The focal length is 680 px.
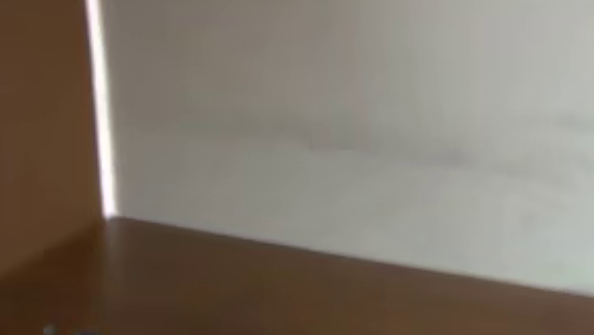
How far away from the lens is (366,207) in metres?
0.707

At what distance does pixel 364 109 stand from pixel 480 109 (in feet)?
0.390

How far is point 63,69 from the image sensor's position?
75.8cm

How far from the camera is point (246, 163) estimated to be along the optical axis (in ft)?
2.484

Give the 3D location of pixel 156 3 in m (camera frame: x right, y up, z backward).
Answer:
(-0.143, 0.174, -0.749)

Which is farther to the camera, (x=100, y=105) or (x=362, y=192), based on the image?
(x=100, y=105)

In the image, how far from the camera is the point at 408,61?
641mm

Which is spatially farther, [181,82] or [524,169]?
[181,82]

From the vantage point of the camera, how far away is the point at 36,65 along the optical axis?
2.378ft

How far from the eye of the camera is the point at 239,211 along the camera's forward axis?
0.779 metres

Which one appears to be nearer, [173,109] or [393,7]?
[393,7]

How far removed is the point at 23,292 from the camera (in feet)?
2.265

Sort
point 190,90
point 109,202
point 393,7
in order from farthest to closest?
1. point 109,202
2. point 190,90
3. point 393,7

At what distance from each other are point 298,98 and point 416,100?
12.7cm

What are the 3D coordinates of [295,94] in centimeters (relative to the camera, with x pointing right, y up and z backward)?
(0.1, 7.5, -70.7)

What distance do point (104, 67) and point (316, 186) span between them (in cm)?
27.5

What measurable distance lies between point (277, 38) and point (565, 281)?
0.377 meters

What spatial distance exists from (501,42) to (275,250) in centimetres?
32.7

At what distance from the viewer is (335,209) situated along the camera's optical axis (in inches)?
28.51

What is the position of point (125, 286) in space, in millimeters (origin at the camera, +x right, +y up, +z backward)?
(-155, -110, -691)

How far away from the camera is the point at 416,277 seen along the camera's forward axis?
0.673m

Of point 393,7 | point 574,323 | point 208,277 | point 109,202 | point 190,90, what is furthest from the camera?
point 109,202

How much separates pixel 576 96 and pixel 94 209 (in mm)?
549
